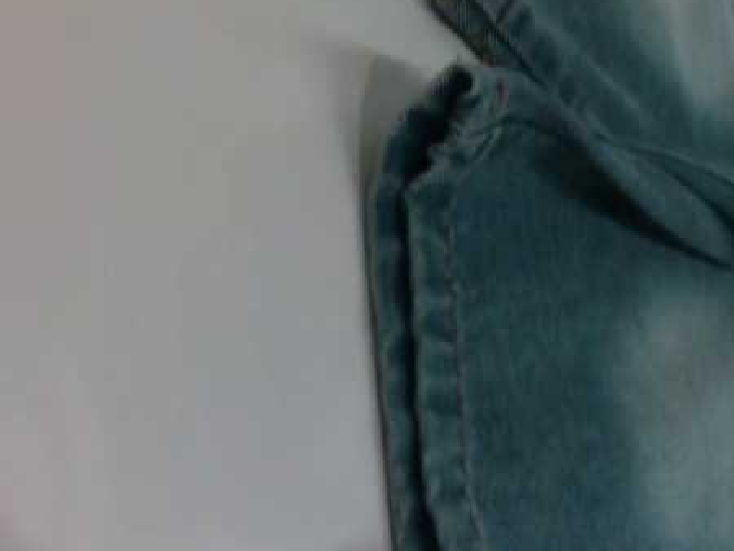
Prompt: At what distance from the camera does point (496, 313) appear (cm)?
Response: roughly 25.2 cm

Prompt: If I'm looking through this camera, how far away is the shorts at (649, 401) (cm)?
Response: roughly 29.8 cm

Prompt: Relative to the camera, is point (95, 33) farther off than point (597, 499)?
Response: no

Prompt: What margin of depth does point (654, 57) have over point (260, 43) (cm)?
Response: roughly 13.0 cm

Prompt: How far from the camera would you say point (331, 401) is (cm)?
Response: roughly 21.0 cm

